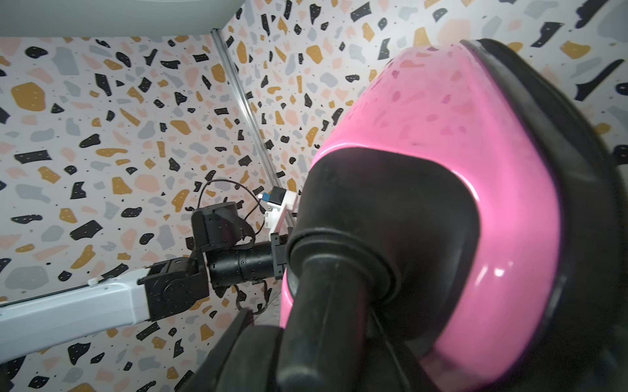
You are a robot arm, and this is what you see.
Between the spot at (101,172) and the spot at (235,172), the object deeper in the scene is the spot at (235,172).
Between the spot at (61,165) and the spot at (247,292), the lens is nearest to the spot at (61,165).
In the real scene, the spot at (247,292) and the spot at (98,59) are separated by 32.0 inches, point to point.
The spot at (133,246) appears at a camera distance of 24.2 inches.
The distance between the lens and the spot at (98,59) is 23.6 inches.
